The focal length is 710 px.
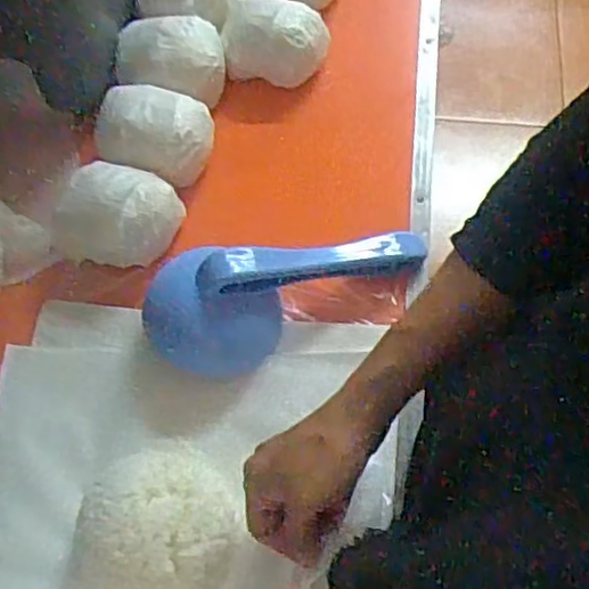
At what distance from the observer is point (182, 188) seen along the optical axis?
1.838 ft

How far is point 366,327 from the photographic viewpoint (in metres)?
0.513

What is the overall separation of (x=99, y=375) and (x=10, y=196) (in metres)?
0.159

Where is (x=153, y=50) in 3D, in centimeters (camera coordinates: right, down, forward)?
(-11.4, -19.6, 57.2)

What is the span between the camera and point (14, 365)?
1.685ft

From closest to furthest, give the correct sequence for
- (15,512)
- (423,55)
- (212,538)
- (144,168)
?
(212,538)
(15,512)
(144,168)
(423,55)

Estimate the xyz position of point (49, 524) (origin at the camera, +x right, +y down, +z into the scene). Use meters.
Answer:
(-0.161, 0.151, 0.471)

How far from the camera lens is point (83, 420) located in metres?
0.497

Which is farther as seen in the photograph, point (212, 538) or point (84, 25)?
point (84, 25)

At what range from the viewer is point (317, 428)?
403 millimetres

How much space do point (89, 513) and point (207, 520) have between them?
0.071 metres

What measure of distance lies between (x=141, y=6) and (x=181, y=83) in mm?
86

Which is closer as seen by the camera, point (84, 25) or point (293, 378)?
point (293, 378)

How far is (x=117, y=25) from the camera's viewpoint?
59.8 centimetres

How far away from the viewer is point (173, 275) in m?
0.499

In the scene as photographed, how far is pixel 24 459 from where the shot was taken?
0.493 meters

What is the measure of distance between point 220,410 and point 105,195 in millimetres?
173

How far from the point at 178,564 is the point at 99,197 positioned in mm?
253

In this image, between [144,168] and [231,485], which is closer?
[231,485]

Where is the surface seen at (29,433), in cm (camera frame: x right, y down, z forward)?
(-18.5, 9.7, 49.9)

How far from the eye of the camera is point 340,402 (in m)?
0.401

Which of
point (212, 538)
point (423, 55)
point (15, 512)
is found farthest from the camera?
point (423, 55)

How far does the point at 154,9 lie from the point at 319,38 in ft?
0.463
